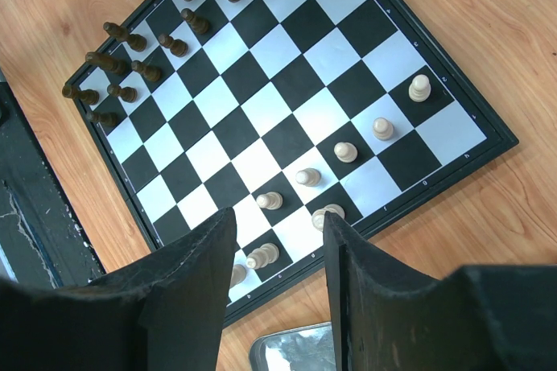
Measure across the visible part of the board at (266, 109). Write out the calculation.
True size ≈ 31.5 cm
Edge pixels: (125, 199), (416, 16)
Size in pixels = √((416 - 125)² + (199 - 16)²) = 344 px
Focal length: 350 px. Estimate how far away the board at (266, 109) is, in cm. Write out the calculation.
Distance = focal length × true size / size in pixels = 350 × 31.5 / 344 = 32.0 cm
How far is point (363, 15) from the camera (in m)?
0.279
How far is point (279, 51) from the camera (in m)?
0.301
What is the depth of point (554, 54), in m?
0.254
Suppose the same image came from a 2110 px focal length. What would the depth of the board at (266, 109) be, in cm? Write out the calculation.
Distance = focal length × true size / size in pixels = 2110 × 31.5 / 344 = 193.2 cm
